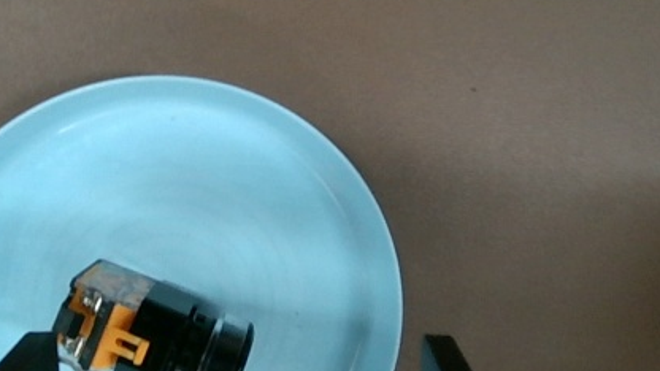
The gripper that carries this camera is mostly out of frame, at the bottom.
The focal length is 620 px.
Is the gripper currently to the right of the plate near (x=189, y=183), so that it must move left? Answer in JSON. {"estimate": true}
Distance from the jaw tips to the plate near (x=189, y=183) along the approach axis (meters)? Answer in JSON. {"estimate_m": 0.082}
